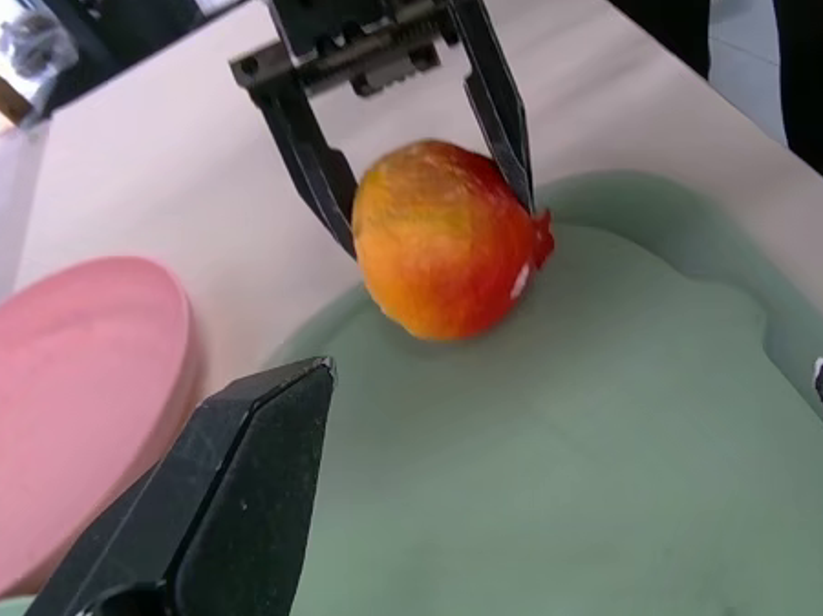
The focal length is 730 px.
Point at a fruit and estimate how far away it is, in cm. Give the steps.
Position in the image: (450, 251)
Endpoints: (369, 170), (511, 307)
Size in the image = sqrt((511 - 369)^2 + (307 - 170)^2) = 197 px
Physical size ≈ 6.7 cm
Depth = focal length * physical size / size in the image = 730 * 6.7 / 197 = 24.8 cm
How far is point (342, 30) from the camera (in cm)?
22.8
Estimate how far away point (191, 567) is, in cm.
6.1
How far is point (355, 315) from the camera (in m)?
0.295
